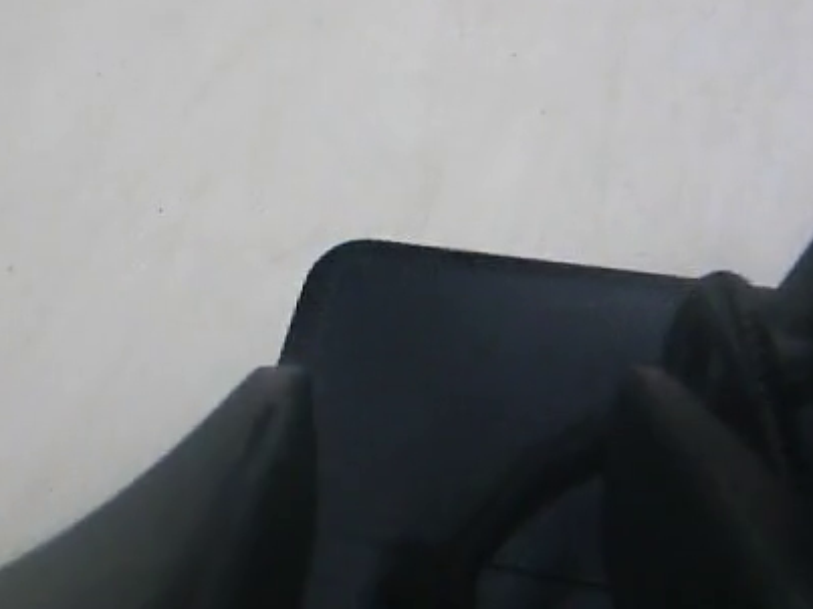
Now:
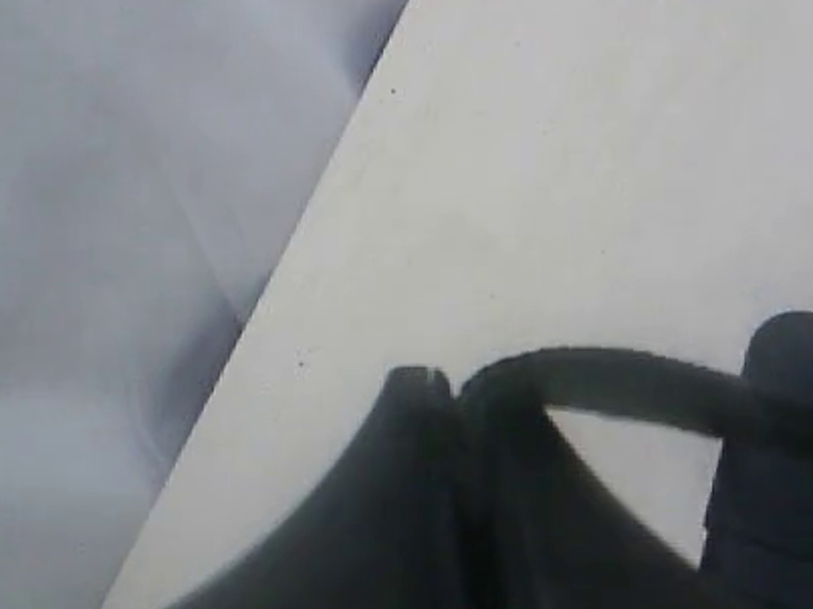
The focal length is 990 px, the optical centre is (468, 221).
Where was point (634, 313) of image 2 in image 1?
[190, 279]
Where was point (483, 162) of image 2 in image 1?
[16, 107]
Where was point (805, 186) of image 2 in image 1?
[392, 135]
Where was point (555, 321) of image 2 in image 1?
[90, 293]
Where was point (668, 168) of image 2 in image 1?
[243, 115]
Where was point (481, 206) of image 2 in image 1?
[8, 159]
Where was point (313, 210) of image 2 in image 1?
out of view
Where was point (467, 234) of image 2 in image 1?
out of view
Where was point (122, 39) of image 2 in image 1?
out of view
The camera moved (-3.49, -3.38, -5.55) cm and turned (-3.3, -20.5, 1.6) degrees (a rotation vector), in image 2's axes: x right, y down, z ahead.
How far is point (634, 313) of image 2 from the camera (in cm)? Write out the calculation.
In image 1: (190, 279)
Lens distortion: small
Corrected for the turn = (190, 279) rotated by (3.3, 20.5, -1.6) degrees = (552, 223)
Disparity in y = 223 - 313 = -90 px
Pixels from centre = 223 - 221 = 2 px
Depth = (focal length × move down - pixels from centre × move ahead) / disparity = (990 × (-3.38) - 2 × (-5.55)) / (-90) = (-3346.2 - (-11.1)) / (-90) = -3335.1 / (-90) = 37.1 cm
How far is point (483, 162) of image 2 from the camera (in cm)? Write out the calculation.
In image 1: (16, 107)
Lens distortion: small
Corrected for the turn = (16, 107) rotated by (3.3, 20.5, -1.6) degrees = (393, 68)
Disparity in y = 68 - 162 = -94 px
Pixels from centre = 68 - 221 = -153 px
Depth = (focal length × move down - pixels from centre × move ahead) / disparity = (990 × (-3.38) - (-153) × (-5.55)) / (-94) = (-3346.2 - 849.15) / (-94) = -4195.35 / (-94) = 44.6 cm
